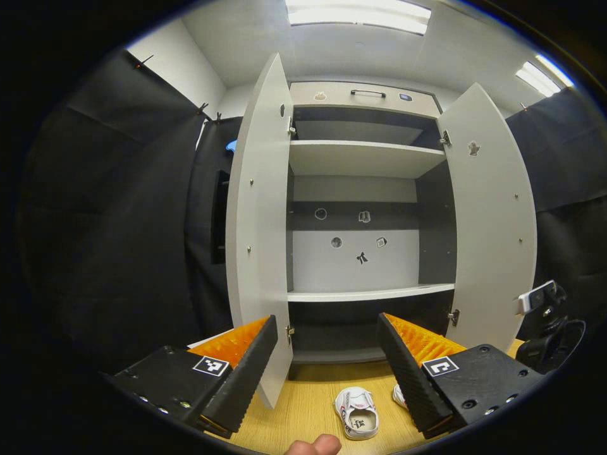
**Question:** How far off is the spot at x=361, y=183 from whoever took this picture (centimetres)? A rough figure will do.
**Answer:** It's 71 cm away.

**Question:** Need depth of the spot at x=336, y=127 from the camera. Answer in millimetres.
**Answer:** Its depth is about 625 mm.

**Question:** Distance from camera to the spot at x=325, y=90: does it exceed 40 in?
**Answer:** no

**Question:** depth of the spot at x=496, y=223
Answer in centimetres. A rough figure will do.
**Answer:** That's 27 cm.

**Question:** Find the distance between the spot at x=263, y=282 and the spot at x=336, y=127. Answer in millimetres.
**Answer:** Estimated: 619 mm.

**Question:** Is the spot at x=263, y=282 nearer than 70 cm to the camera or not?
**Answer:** yes

